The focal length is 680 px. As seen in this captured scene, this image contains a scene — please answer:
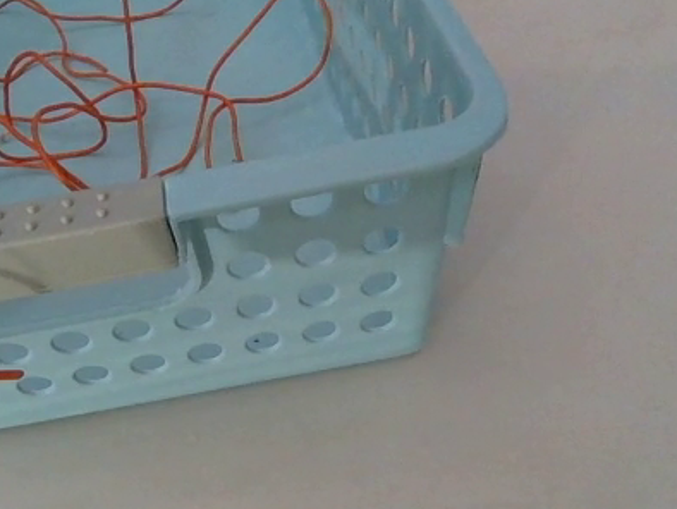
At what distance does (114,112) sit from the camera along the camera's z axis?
270 millimetres

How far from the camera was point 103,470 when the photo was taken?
0.549 ft

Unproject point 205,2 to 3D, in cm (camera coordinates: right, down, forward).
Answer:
(-6.3, -11.9, 32.4)

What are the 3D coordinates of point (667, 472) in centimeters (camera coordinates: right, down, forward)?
(7.8, 5.2, 16.5)

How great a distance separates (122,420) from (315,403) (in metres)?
0.053

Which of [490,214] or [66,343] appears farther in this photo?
[490,214]

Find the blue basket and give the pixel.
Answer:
(404, 159)

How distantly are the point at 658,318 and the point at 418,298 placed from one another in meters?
0.077

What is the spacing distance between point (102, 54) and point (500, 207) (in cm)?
18.9

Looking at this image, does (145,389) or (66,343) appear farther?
(145,389)

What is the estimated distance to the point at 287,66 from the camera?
0.284 metres

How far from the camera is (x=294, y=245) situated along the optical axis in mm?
136

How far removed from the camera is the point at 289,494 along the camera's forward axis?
16.3 centimetres

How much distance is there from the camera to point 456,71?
14.1 cm

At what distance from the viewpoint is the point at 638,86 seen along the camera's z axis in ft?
0.886

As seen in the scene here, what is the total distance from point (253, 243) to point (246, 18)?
0.210 meters

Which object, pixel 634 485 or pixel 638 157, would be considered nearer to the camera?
pixel 634 485

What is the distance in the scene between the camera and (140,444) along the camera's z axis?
0.172m
